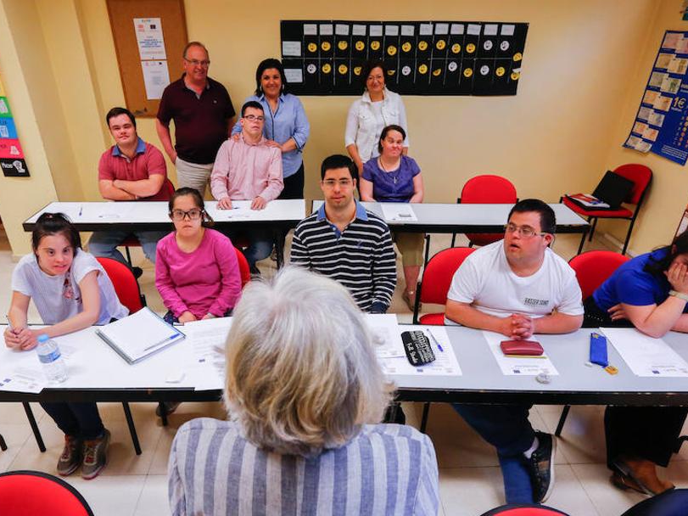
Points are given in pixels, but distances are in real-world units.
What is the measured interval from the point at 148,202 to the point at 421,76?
2700 millimetres

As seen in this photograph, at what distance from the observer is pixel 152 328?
73.4 inches

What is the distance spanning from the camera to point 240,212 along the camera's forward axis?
10.3ft

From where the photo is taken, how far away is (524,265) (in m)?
1.98

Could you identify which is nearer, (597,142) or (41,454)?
(41,454)

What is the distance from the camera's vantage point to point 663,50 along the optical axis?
407cm

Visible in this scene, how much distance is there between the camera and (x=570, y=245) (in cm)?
453

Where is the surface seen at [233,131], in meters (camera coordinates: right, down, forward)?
(-0.87, -1.00, 3.49)

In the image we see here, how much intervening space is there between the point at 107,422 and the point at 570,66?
4.77 meters

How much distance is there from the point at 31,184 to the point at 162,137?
1184mm

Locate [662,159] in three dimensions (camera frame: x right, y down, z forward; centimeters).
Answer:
(277, -86, 404)

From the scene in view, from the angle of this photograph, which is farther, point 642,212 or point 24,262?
point 642,212

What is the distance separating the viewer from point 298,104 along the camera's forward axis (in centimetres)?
377

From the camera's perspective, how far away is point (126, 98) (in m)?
4.06

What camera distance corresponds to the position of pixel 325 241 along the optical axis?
229 cm

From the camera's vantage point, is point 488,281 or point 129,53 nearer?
point 488,281

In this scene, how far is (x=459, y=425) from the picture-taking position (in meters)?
2.37

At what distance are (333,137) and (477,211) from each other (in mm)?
1724

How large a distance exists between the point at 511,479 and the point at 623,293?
0.95m

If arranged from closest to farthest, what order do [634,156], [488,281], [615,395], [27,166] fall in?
1. [615,395]
2. [488,281]
3. [27,166]
4. [634,156]

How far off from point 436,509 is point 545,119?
14.8 feet

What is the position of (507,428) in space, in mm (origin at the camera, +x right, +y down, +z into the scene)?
(706, 737, 1973)

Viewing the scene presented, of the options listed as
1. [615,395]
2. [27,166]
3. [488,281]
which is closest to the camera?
[615,395]
